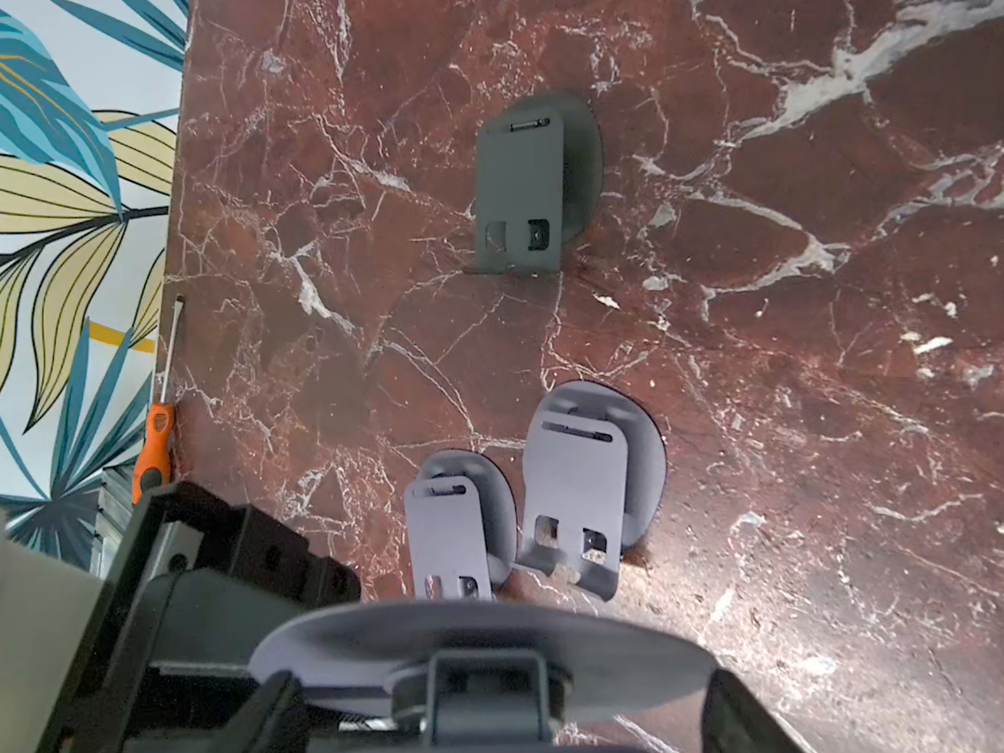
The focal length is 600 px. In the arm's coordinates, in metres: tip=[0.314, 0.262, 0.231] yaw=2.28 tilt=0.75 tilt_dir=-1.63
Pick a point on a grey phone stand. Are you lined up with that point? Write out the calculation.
Grey phone stand: pixel (540, 140)
Spot straight below the gripper: (502, 701)
Gap right in the picture ≈ -0.105 m (measured in the arm's xy plane; from this camera angle, the point appears right of the landing spot)
Gap up in the picture ≈ 0.166 m
Picture right, in the arm's axes = (cos(yaw), sin(yaw)) = (cos(2.28), sin(2.28)) = (-0.651, 0.759)
Picture up, in the arm's axes = (-sin(yaw), cos(yaw)) = (-0.759, -0.651)
Move = gap right × picture right + gap up × picture up = -0.105 × (-0.651, 0.759) + 0.166 × (-0.759, -0.651) = (-0.058, -0.188) m
New position = tip + move = (0.314, 0.262) + (-0.058, -0.188) = (0.256, 0.074) m
Distance to move = √((-0.058)² + (-0.188)²) = 0.197 m
Lined up (within 0.02 m)? 0.197 ≥ 0.02, so no
